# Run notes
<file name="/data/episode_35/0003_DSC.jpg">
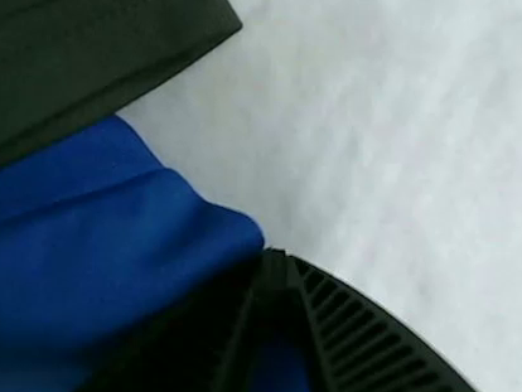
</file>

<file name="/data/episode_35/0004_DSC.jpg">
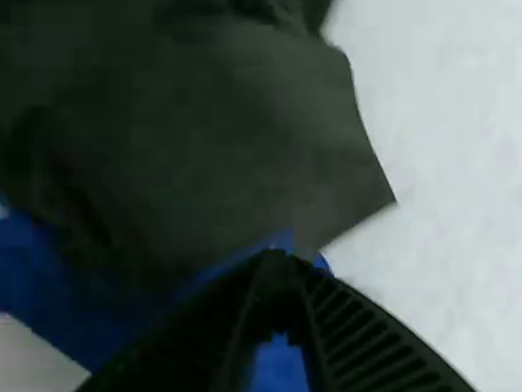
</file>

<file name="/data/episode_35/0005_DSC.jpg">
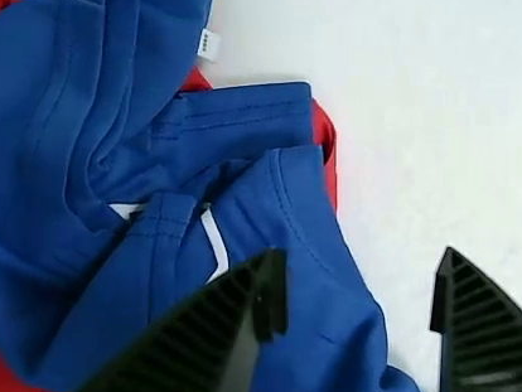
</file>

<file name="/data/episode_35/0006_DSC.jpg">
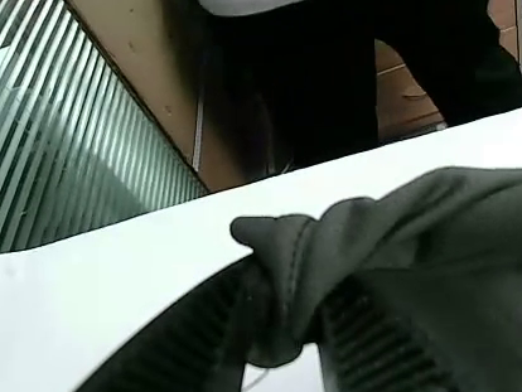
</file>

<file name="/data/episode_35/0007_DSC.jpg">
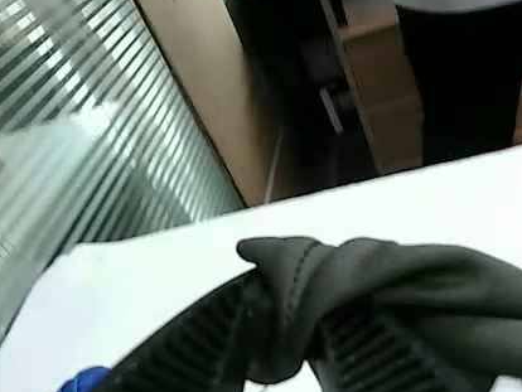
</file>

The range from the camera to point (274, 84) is 187.4 cm.
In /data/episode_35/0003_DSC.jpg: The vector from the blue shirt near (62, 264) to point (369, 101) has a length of 6.9 cm.
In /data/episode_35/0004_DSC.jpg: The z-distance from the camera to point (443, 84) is 19.5 cm.
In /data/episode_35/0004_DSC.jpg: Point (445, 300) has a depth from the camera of 19.4 cm.
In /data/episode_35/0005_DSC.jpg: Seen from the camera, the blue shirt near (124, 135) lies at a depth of 23.0 cm.
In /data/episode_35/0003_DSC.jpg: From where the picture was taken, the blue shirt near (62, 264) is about 10.7 cm away.
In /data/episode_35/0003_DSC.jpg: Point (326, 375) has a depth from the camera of 8.9 cm.
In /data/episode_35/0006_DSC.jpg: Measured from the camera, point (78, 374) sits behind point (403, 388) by 42.2 cm.
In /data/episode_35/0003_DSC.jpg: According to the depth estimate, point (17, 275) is 10.4 cm from the camera.
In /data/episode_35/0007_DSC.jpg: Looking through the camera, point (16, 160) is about 81.0 cm away.
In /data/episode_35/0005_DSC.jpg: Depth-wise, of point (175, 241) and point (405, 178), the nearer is point (175, 241).
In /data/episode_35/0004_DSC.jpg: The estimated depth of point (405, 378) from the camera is 8.8 cm.
